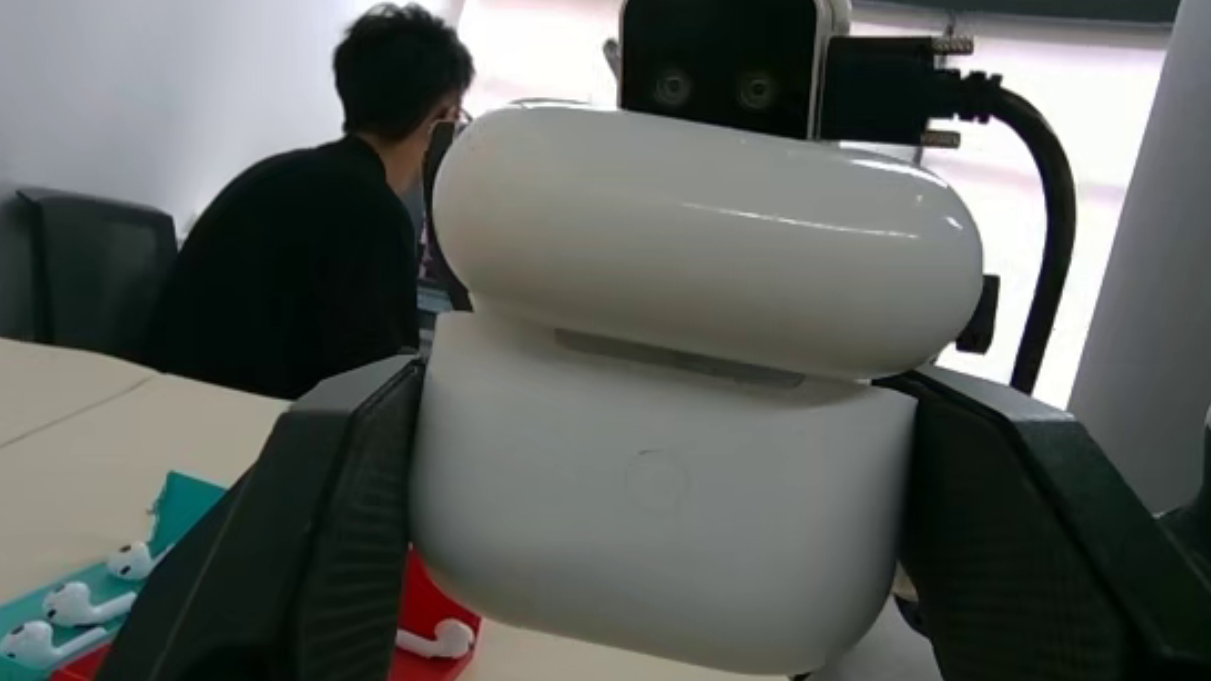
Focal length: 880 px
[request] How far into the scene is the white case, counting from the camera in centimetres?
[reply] 8.6
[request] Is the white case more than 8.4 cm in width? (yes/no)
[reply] no
